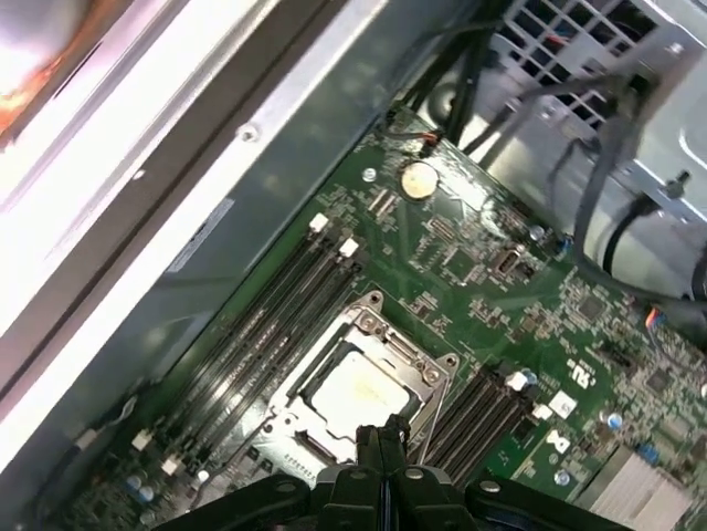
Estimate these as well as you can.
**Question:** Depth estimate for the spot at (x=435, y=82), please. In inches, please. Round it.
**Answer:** 10

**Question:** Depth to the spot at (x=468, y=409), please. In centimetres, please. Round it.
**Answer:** 25

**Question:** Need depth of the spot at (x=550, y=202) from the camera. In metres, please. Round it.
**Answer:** 0.27

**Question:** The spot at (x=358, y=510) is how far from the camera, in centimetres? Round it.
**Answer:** 9

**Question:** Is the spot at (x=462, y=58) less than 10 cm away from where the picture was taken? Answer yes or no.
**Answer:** No.

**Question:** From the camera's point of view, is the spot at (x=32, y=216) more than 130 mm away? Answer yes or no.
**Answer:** Yes.

